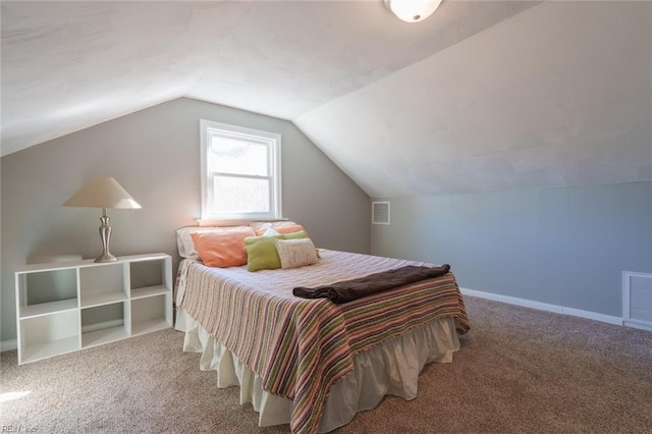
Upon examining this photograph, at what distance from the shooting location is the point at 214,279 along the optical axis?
212 cm

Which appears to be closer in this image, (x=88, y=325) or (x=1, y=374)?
(x=1, y=374)

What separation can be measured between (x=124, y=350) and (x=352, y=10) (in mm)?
2953

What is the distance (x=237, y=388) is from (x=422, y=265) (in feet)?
5.43

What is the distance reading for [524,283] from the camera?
3211mm

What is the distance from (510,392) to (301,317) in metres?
1.41

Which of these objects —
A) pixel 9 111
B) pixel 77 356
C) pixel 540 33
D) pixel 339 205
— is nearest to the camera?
pixel 9 111

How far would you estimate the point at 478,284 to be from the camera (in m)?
3.60

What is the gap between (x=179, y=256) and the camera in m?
2.95

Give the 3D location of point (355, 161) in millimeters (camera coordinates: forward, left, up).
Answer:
(4047, -425, 812)

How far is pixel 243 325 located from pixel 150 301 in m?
1.67

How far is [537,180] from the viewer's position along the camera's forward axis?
9.81 ft

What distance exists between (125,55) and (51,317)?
89.9 inches

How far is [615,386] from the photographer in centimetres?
172

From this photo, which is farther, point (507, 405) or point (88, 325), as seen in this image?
point (88, 325)

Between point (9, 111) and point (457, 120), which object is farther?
point (457, 120)

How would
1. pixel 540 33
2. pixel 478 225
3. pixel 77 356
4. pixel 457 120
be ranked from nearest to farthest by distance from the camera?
pixel 540 33 < pixel 77 356 < pixel 457 120 < pixel 478 225

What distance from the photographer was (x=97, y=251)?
8.34 ft

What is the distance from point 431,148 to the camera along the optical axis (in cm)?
317

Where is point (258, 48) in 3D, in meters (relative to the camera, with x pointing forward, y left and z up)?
(2.06, 0.51, 1.26)

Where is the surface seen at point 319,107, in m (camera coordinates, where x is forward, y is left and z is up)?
(3.35, 0.08, 1.33)

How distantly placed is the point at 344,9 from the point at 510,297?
11.4ft

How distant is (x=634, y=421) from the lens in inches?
57.1
